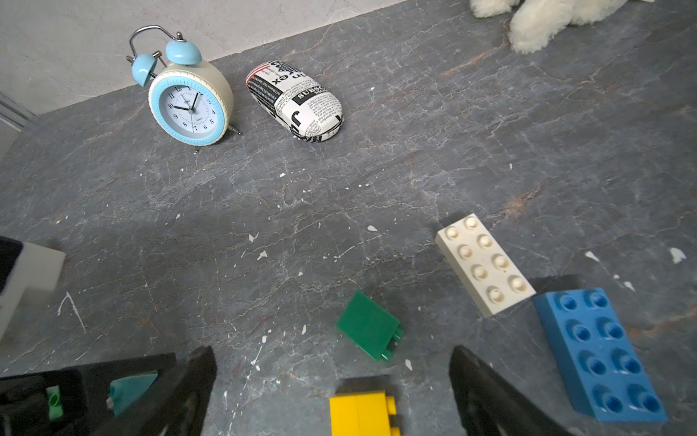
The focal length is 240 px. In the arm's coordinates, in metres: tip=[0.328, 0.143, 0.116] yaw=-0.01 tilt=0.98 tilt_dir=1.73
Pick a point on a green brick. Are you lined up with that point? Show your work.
Green brick: at (368, 331)
Going straight down, the gripper lands at: (367, 358)
Offset right in the picture ≈ 0.001 m
Offset up in the picture ≈ 0.017 m
Picture right, in the arm's axes = (cos(yaw), sin(yaw)) = (cos(-0.01), sin(-0.01)) = (1.000, -0.010)
Picture up, in the arm's axes = (-sin(yaw), cos(yaw)) = (0.010, 1.000)
Move = offset right · picture right + offset up · picture up = 0.001 · (1.000, -0.010) + 0.017 · (0.010, 1.000) = (0.001, 0.017) m
Target = tip + move = (0.328, 0.143) + (0.001, 0.017) = (0.329, 0.160) m
Length of the move = √(0.001² + 0.017²) = 0.017 m
Lined up (within 0.02 m)? 0.017 < 0.02, so yes
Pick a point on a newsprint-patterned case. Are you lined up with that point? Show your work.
Newsprint-patterned case: at (296, 99)
Going straight down, the gripper lands at: (367, 358)
Offset right in the picture ≈ -0.062 m
Offset up in the picture ≈ 0.234 m
Picture right, in the arm's axes = (cos(yaw), sin(yaw)) = (cos(-0.01), sin(-0.01)) = (1.000, -0.010)
Picture up, in the arm's axes = (-sin(yaw), cos(yaw)) = (0.010, 1.000)
Move = offset right · picture right + offset up · picture up = -0.062 · (1.000, -0.010) + 0.234 · (0.010, 1.000) = (-0.060, 0.235) m
Target = tip + move = (0.328, 0.143) + (-0.060, 0.235) = (0.268, 0.378) m
Length of the move = √((-0.060)² + 0.235²) = 0.243 m
Lined up (within 0.02 m)? 0.243 ≥ 0.02, so no
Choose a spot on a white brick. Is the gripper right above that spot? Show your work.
White brick: at (484, 264)
Going straight down, the gripper lands at: (367, 358)
Offset right in the picture ≈ 0.087 m
Offset up in the picture ≈ 0.056 m
Picture right, in the arm's axes = (cos(yaw), sin(yaw)) = (cos(-0.01), sin(-0.01)) = (1.000, -0.010)
Picture up, in the arm's axes = (-sin(yaw), cos(yaw)) = (0.010, 1.000)
Move = offset right · picture right + offset up · picture up = 0.087 · (1.000, -0.010) + 0.056 · (0.010, 1.000) = (0.088, 0.055) m
Target = tip + move = (0.328, 0.143) + (0.088, 0.055) = (0.416, 0.198) m
Length of the move = √(0.088² + 0.055²) = 0.104 m
Lined up (within 0.02 m)? 0.104 ≥ 0.02, so no
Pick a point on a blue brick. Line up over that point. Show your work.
Blue brick: at (599, 354)
Going straight down, the gripper lands at: (367, 358)
Offset right in the picture ≈ 0.135 m
Offset up in the picture ≈ 0.003 m
Picture right, in the arm's axes = (cos(yaw), sin(yaw)) = (cos(-0.01), sin(-0.01)) = (1.000, -0.010)
Picture up, in the arm's axes = (-sin(yaw), cos(yaw)) = (0.010, 1.000)
Move = offset right · picture right + offset up · picture up = 0.135 · (1.000, -0.010) + 0.003 · (0.010, 1.000) = (0.135, 0.002) m
Target = tip + move = (0.328, 0.143) + (0.135, 0.002) = (0.463, 0.145) m
Length of the move = √(0.135² + 0.002²) = 0.135 m
Lined up to begin with (within 0.02 m)? 0.135 ≥ 0.02, so no
